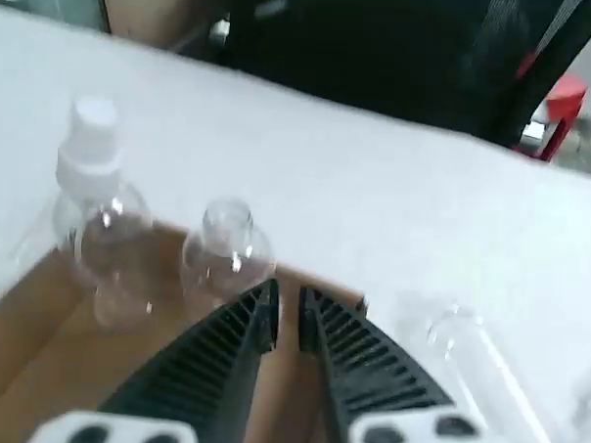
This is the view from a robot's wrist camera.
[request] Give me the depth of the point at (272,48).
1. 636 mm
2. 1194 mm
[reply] 1
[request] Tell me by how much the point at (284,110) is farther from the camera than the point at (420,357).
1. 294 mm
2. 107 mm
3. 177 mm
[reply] 3
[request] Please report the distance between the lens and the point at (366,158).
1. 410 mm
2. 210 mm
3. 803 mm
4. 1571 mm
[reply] 1
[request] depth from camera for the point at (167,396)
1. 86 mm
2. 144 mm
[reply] 1
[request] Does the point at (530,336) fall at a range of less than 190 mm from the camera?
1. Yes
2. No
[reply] 2
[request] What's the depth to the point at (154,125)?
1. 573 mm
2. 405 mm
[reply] 2
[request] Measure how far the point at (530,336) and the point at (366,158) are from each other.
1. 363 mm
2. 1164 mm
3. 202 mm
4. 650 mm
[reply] 3
